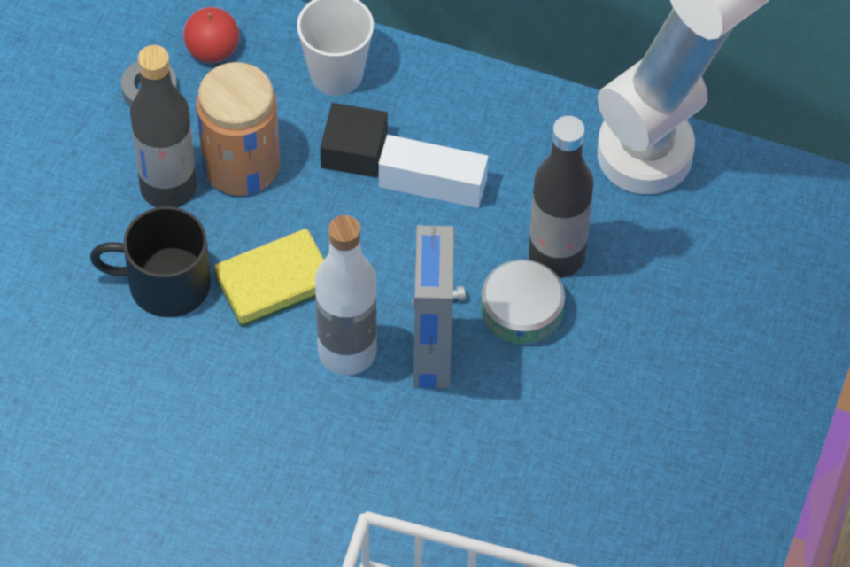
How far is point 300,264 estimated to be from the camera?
301.7cm

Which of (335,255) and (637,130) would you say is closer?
(335,255)

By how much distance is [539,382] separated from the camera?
2.976 metres

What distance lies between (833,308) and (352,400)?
50.8cm

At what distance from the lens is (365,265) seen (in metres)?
2.849

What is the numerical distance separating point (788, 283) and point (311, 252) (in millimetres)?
496

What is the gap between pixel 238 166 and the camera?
3.036 meters

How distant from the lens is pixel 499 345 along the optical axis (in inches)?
118.00

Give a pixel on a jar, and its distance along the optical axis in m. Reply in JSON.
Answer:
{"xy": [238, 128], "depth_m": 2.982}

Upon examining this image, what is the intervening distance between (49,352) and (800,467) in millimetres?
770

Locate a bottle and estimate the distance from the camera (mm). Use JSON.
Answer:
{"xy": [345, 302], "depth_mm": 2857}

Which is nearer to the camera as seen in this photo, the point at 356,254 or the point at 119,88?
the point at 356,254

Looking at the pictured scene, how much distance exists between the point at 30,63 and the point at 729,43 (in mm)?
890

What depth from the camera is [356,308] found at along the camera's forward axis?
9.412 ft

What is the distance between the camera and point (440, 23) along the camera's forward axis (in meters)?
3.741

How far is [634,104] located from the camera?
2.979m

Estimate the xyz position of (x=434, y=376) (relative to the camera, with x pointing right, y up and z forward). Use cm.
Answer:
(0.9, -9.4, 295.1)

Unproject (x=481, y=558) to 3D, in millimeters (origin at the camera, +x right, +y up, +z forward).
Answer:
(55, -270, 2872)
